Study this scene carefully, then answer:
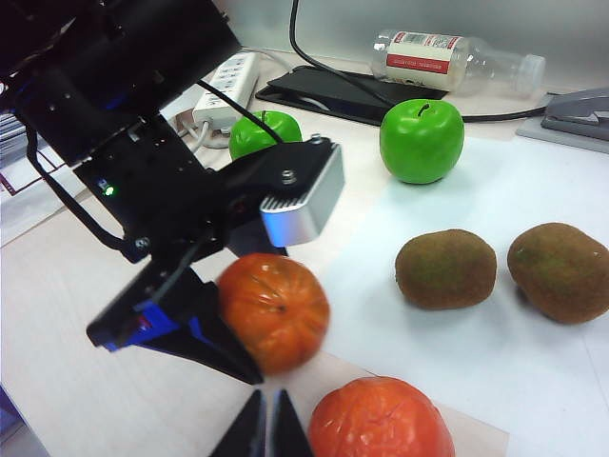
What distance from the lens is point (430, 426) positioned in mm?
208

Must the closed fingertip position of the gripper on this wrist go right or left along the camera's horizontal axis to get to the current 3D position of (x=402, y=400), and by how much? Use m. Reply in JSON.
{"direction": "right", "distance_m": 0.054}

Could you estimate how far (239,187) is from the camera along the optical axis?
22.1 cm

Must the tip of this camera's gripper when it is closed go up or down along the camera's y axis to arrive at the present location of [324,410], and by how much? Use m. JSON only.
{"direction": "down", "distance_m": 0.057}

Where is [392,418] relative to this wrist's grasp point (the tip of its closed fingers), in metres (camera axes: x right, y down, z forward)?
(0.048, 0.053, 0.110)

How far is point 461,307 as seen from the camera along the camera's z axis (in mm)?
315

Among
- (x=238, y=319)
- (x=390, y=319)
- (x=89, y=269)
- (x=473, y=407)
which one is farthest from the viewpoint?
(x=89, y=269)

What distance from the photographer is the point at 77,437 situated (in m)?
0.31

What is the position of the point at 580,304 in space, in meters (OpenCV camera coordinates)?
(0.170, 0.048, 0.273)

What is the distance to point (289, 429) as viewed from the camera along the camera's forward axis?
0.08 meters

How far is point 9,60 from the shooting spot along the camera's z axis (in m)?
0.19

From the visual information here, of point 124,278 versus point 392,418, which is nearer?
point 392,418

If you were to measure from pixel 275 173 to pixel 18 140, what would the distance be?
551 millimetres

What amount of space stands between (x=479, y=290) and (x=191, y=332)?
0.19 metres

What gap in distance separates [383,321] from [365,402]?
11.9 centimetres

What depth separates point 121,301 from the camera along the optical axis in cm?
20.7

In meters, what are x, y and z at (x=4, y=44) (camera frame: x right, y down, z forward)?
(-0.131, -0.078, 0.184)

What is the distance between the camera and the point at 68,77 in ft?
0.67

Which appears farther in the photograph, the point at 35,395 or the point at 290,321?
the point at 35,395

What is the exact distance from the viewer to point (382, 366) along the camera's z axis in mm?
302

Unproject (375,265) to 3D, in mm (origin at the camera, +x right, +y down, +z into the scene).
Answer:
(56, 33, 371)

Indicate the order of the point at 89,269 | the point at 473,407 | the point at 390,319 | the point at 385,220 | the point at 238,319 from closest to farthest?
the point at 238,319
the point at 473,407
the point at 390,319
the point at 385,220
the point at 89,269

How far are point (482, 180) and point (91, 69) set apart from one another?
1.149ft

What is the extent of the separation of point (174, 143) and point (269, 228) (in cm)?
8.3

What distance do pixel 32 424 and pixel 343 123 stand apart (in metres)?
0.44

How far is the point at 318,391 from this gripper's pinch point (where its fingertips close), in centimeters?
21.6

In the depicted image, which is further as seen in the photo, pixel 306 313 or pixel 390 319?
pixel 390 319
